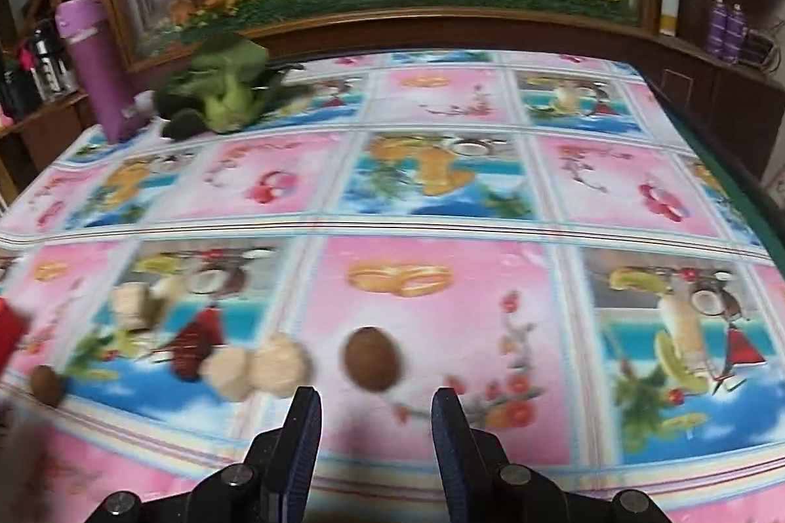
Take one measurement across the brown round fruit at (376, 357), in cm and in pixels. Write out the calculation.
Real size ~ 2.3 cm
Edge pixels: (347, 376), (396, 344)
Size in the image = sqrt((396 - 347)**2 + (376 - 344)**2) = 59 px
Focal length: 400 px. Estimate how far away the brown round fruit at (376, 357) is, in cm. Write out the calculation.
Depth = focal length * real size / size in the image = 400 * 2.3 / 59 = 15.6 cm
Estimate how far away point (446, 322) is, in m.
0.18
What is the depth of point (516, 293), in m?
0.19
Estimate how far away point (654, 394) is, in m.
0.14
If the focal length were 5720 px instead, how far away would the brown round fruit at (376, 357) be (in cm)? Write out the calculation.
Depth = focal length * real size / size in the image = 5720 * 2.3 / 59 = 223.0 cm
